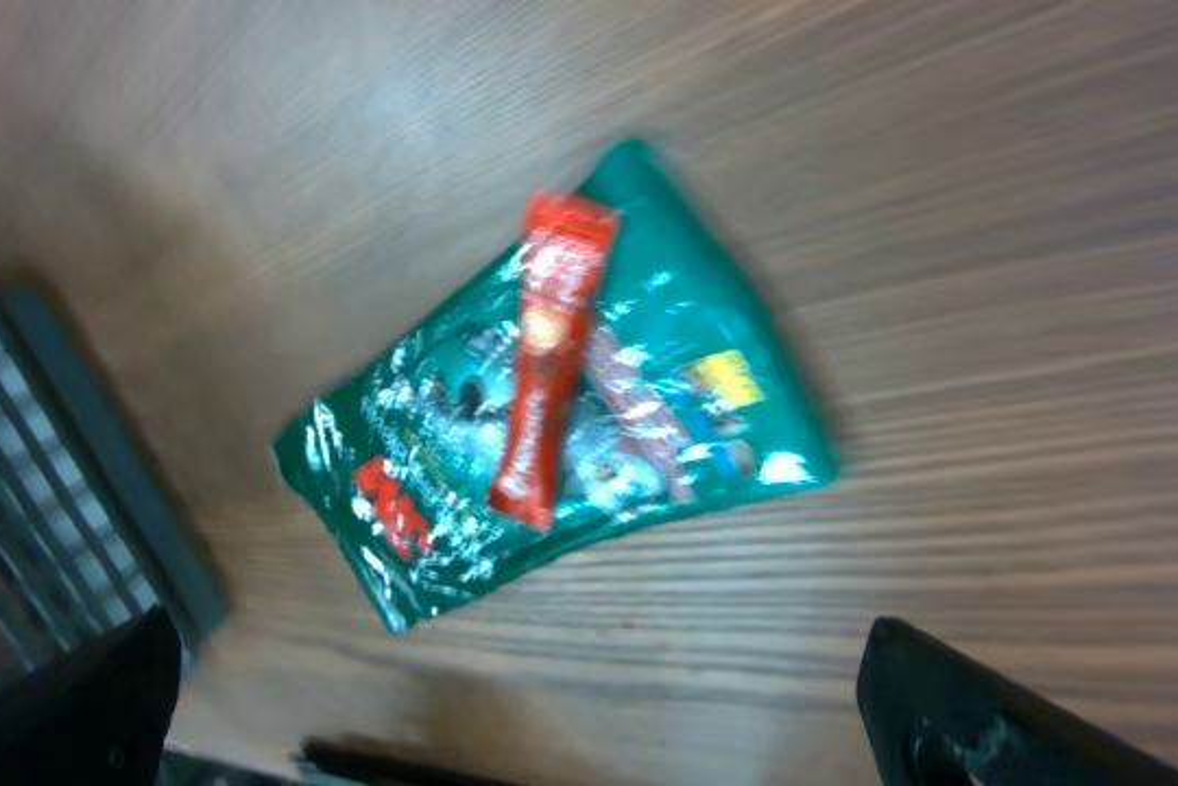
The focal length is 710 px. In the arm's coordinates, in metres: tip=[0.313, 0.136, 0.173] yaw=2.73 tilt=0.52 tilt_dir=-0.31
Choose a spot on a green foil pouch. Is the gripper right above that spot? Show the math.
Green foil pouch: at (696, 437)
Spot straight below the gripper: (796, 274)
Offset right in the image: about -0.023 m
Offset up in the image: about -0.066 m
Image right, in the arm's axes = (cos(yaw), sin(yaw)) = (cos(2.73), sin(2.73)) = (-0.916, 0.400)
Image up, in the arm's axes = (-sin(yaw), cos(yaw)) = (-0.400, -0.916)
Move = offset right * image right + offset up * image up = -0.023 * (-0.916, 0.400) + (-0.066) * (-0.400, -0.916) = (0.047, 0.051) m
New position = tip + move = (0.313, 0.136) + (0.047, 0.051) = (0.360, 0.187) m
Distance to move = sqrt(0.047^2 + 0.051^2) = 0.069 m
Lined up (within 0.02 m)? 0.069 >= 0.02, so no
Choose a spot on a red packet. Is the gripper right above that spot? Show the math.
Red packet: at (572, 225)
Spot straight below the gripper: (796, 274)
Offset right in the image: about -0.073 m
Offset up in the image: about 0.012 m
Image right, in the arm's axes = (cos(yaw), sin(yaw)) = (cos(2.73), sin(2.73)) = (-0.916, 0.400)
Image up, in the arm's axes = (-sin(yaw), cos(yaw)) = (-0.400, -0.916)
Move = offset right * image right + offset up * image up = -0.073 * (-0.916, 0.400) + 0.012 * (-0.400, -0.916) = (0.062, -0.040) m
New position = tip + move = (0.313, 0.136) + (0.062, -0.040) = (0.375, 0.096) m
Distance to move = sqrt(0.062^2 + (-0.040)^2) = 0.074 m
Lined up (within 0.02 m)? 0.074 >= 0.02, so no
